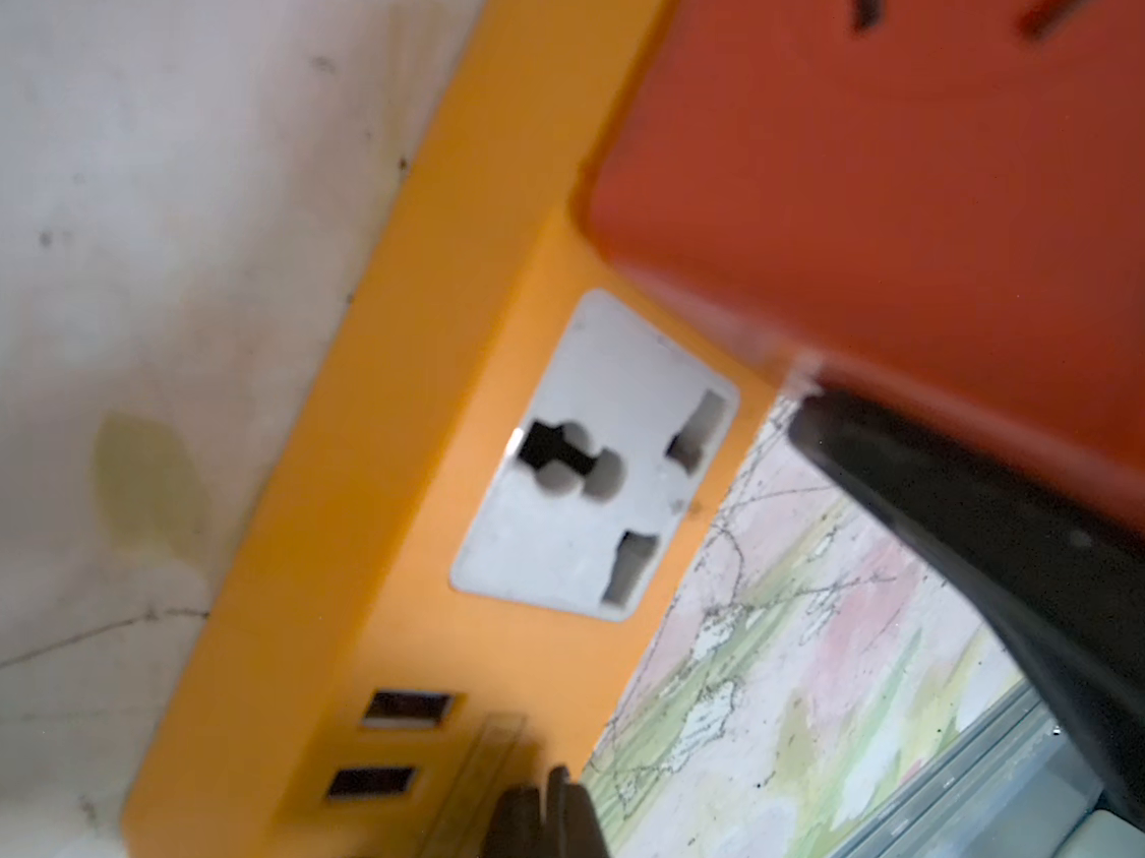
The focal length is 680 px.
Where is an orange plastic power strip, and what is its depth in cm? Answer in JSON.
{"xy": [373, 696], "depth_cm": 7.4}
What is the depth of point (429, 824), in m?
0.084
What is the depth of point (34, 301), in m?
0.069
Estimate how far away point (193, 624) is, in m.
0.091
